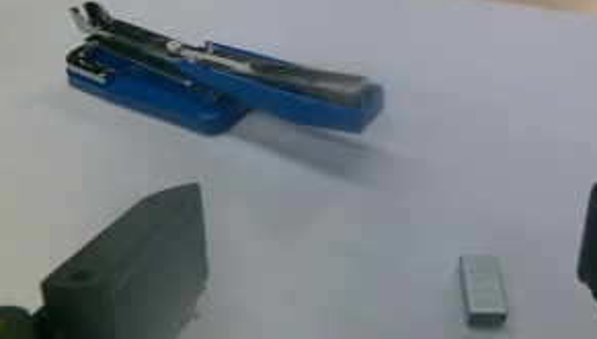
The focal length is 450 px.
Relative to the camera, the stapler at (226, 77) sits at a depth of 228 millimetres.
The camera sees the staple block at (481, 290) at a depth of 148 millimetres.
Of the spot at (136, 74) and the spot at (117, 239), the one farther from the camera is the spot at (136, 74).
From the lens, the spot at (579, 237) is about 164 millimetres away.
Between the spot at (218, 224) and the spot at (290, 128), the one that comes first in depth is the spot at (218, 224).
Measured from the camera, the spot at (401, 70) is 268 millimetres away.
The spot at (401, 29) has a depth from the camera of 306 millimetres.
